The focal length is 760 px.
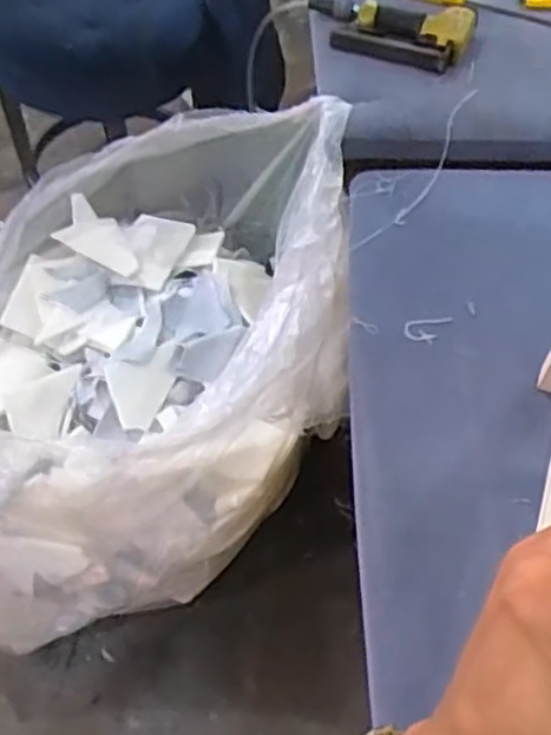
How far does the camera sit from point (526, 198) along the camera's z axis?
3.477 feet

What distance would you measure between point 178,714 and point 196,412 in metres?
0.610

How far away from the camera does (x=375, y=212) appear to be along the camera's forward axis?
1.071 m

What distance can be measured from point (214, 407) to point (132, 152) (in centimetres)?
57.4

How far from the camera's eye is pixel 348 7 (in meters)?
1.267

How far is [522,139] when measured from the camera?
3.694 ft

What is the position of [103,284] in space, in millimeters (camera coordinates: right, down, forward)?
(-324, -150, 1490)

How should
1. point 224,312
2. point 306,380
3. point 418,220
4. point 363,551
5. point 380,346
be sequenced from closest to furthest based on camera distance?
point 363,551
point 380,346
point 418,220
point 306,380
point 224,312

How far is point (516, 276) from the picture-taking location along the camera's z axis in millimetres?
979

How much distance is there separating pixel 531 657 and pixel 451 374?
27.31 inches

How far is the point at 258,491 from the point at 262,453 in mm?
88

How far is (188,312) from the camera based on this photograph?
1.377 m

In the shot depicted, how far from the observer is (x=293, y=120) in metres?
1.215

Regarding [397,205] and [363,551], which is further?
[397,205]

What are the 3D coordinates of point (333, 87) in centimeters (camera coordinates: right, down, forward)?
(8.8, -40.7, 118.0)

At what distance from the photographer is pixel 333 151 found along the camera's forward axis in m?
1.103

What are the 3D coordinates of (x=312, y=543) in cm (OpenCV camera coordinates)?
(7.3, 35.1, 147.9)

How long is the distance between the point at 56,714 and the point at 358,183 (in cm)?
111.7

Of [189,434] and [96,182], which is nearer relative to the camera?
[189,434]

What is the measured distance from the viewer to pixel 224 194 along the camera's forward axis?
1.487 m

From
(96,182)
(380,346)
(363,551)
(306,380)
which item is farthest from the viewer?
(96,182)

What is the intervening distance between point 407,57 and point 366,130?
16.4 centimetres

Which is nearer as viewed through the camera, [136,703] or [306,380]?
[306,380]
